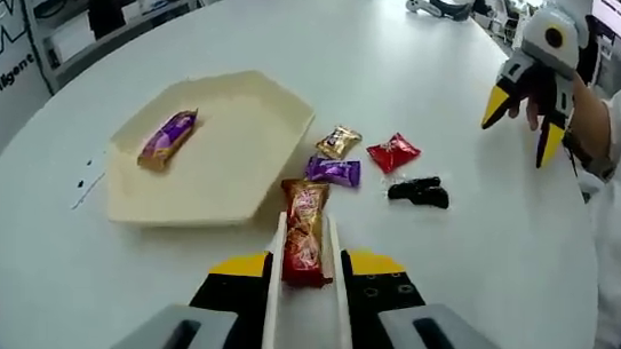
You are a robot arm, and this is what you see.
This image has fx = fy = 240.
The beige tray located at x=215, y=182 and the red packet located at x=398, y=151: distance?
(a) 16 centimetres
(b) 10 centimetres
a
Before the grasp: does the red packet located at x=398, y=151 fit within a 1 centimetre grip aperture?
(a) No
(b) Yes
a
